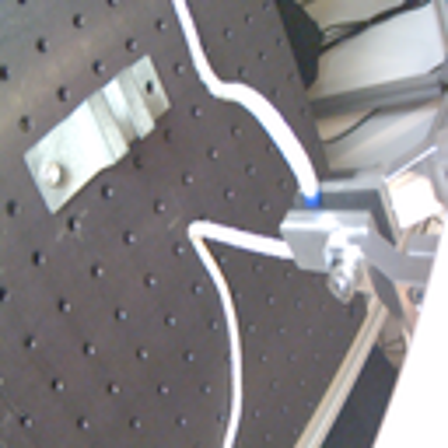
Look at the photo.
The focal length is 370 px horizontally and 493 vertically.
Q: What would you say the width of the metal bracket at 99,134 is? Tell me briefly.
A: I'd estimate 3.4cm.
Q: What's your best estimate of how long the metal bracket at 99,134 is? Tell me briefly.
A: around 8.8cm
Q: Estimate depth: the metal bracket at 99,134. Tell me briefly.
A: About 18.4cm from the camera.
